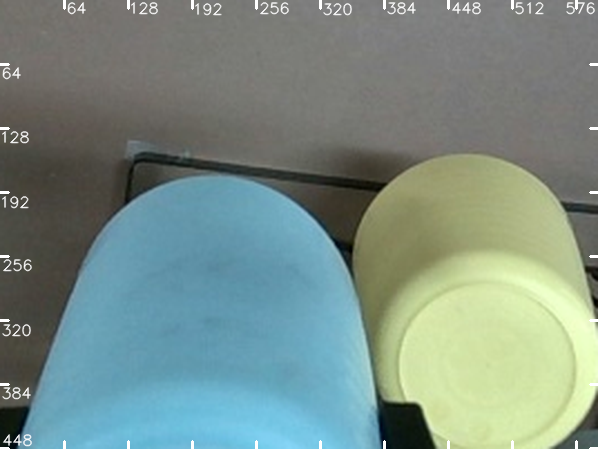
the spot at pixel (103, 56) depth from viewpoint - 348 millimeters
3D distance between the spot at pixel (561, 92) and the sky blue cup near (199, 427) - 300 millimeters
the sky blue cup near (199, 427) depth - 120 millimeters
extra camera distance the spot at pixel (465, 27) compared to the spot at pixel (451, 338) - 150 millimeters
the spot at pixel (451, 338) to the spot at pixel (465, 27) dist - 190 millimeters
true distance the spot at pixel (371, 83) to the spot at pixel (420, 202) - 126 millimeters
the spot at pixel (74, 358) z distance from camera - 142 millimeters
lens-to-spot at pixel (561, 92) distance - 378 millimeters
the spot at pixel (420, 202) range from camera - 252 millimeters
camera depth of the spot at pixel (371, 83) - 366 millimeters
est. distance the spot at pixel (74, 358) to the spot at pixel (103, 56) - 229 millimeters
